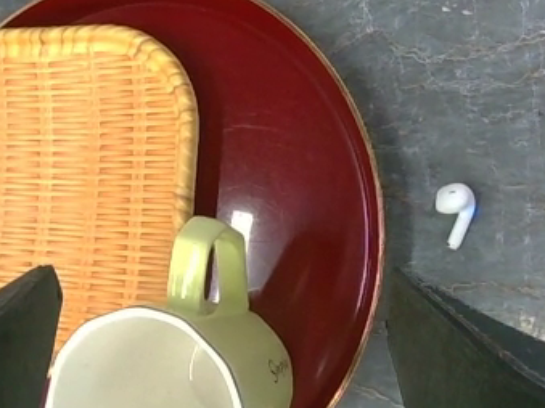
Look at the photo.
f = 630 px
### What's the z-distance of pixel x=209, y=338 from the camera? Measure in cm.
22.9 cm

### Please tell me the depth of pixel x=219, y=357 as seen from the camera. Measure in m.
0.225 m

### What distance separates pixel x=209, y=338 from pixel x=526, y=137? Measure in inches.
7.4 in

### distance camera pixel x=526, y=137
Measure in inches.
12.3 in

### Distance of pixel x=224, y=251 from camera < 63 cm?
yes

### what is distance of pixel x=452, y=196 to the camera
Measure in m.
0.308 m

